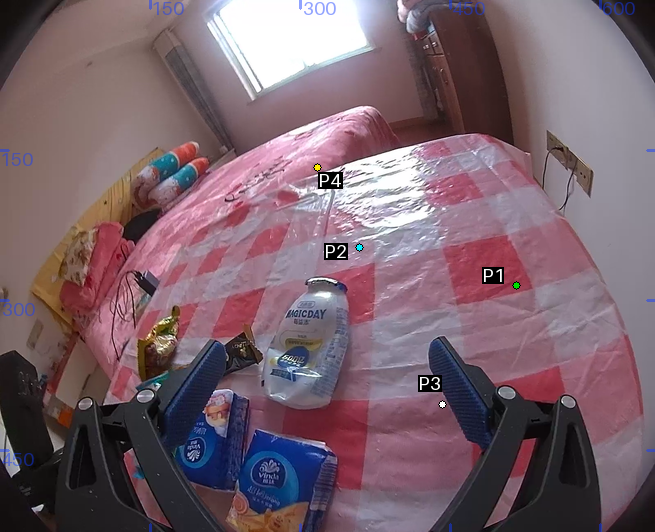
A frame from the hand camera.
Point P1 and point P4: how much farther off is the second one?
0.60 m
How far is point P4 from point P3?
0.74 m
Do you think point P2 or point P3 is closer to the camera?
Point P3
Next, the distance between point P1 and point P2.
0.14 m
